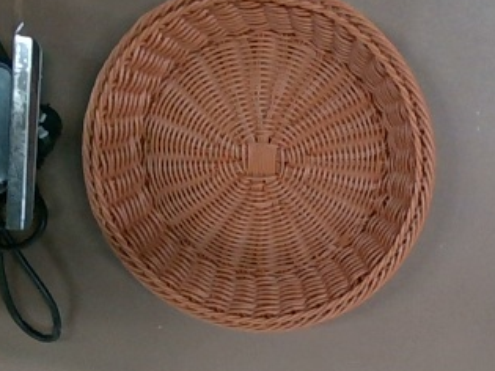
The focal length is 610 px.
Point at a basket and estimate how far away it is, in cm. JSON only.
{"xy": [260, 154], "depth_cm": 54.4}
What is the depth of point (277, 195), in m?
0.55
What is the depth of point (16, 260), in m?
0.58
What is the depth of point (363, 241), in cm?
54.8
